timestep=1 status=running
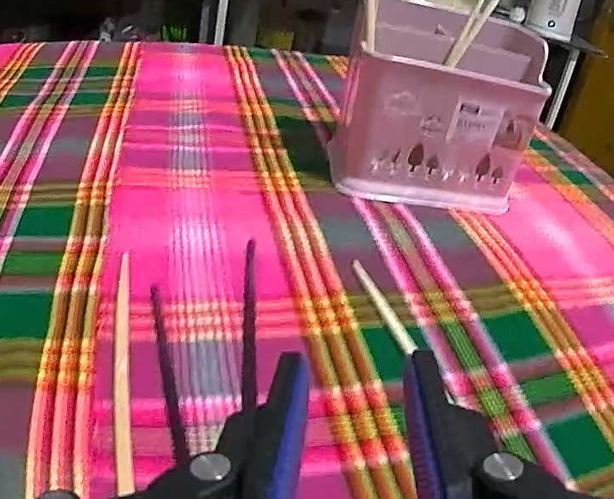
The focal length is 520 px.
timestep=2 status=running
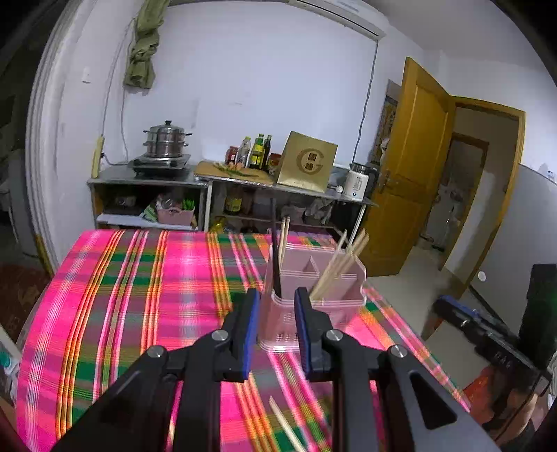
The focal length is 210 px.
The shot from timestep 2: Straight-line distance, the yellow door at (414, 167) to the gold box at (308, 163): 99 centimeters.
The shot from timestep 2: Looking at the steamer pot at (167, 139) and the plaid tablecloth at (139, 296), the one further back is the steamer pot.
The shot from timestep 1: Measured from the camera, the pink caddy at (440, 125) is 36 centimeters away.
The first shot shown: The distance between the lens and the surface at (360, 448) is 22 centimeters.
